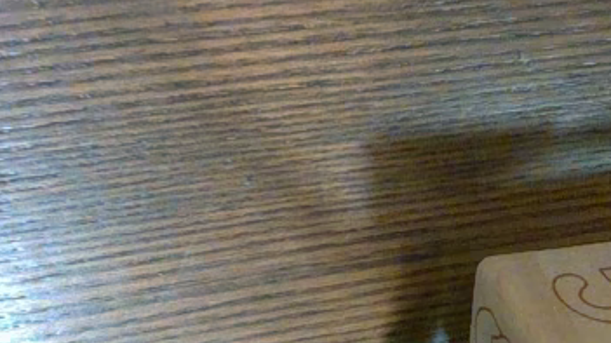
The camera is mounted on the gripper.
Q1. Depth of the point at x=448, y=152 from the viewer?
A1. I'd say 0.081 m.

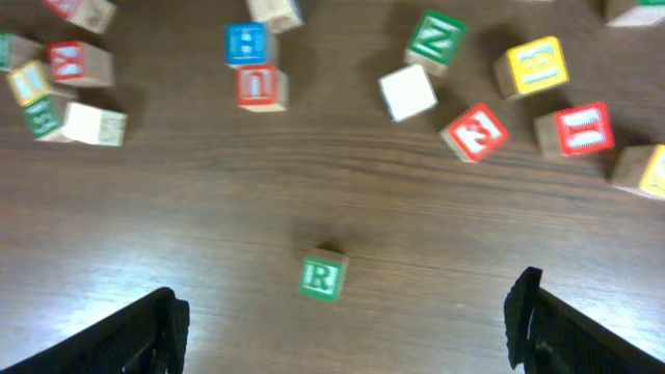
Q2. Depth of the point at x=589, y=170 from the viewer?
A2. I'd say 0.249 m.

